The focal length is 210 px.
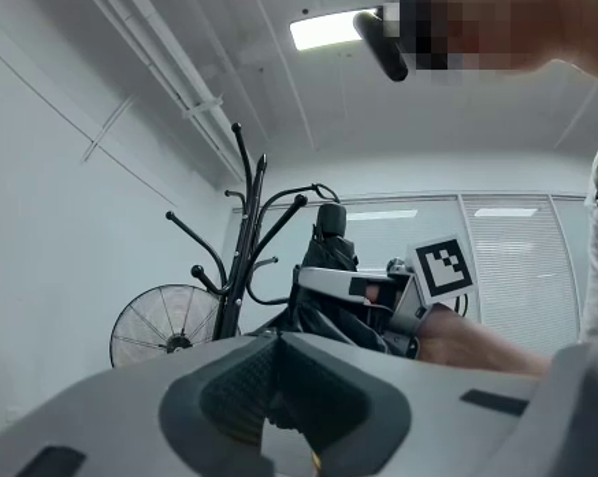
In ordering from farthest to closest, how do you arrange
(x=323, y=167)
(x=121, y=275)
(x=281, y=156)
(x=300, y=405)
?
1. (x=281, y=156)
2. (x=323, y=167)
3. (x=121, y=275)
4. (x=300, y=405)

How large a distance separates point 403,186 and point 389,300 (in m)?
1.807

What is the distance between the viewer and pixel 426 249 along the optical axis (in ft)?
0.644

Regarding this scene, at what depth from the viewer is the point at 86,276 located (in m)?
0.869

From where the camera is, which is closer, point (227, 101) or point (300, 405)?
point (300, 405)

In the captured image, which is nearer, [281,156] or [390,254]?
[390,254]

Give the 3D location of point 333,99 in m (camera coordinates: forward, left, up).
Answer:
(2.072, -0.412, 1.573)

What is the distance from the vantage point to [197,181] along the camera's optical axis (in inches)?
77.65

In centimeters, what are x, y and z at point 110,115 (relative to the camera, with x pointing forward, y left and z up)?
(98.4, 131.9, 88.9)

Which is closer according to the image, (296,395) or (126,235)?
(296,395)

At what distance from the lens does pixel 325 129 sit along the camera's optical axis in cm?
227.3

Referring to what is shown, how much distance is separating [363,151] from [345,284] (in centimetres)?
211.3

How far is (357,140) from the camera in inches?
81.96

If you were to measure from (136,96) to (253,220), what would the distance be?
177.6 cm

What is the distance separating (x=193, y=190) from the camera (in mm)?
1917

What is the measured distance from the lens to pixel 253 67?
1789 millimetres

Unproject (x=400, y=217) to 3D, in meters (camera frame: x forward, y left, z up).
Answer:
(1.632, -0.837, 0.168)

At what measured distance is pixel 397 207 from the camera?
5.489 ft

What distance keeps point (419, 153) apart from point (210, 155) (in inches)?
88.30

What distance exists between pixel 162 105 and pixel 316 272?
7.067 feet

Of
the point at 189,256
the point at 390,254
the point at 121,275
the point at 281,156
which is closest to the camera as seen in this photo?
the point at 121,275

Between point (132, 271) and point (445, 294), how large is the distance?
168.5 cm

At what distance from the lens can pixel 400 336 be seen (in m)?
0.191
